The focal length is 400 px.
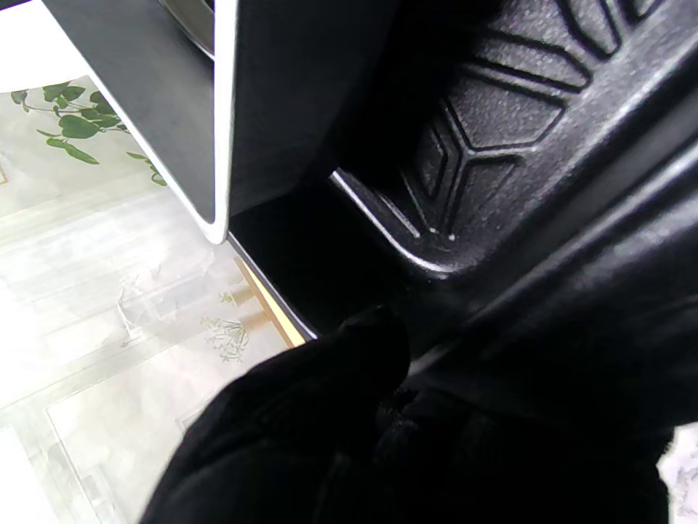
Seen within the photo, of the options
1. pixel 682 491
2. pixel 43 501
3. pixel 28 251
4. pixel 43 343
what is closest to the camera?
pixel 682 491

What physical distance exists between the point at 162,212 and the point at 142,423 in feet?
1.290

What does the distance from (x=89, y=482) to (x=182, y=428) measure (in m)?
0.137

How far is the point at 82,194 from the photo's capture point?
2.594ft

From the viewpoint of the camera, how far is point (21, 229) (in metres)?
0.737

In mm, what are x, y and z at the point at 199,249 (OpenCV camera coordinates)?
(-288, -23, 795)

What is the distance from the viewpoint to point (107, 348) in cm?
67.6

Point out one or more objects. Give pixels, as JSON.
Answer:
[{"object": "black tray", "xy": [499, 124]}]

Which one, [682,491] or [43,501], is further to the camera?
[43,501]

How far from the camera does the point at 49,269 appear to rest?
28.15 inches

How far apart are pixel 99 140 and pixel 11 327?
1.340 feet

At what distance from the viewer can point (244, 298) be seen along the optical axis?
0.774 metres

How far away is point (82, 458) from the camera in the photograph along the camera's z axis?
1.967ft

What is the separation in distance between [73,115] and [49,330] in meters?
0.476

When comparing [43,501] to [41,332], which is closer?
[43,501]

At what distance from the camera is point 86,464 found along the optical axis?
59.7 cm

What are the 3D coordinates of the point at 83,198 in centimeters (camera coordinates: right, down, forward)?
(-50.0, -11.9, 78.8)

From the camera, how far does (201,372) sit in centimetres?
69.4
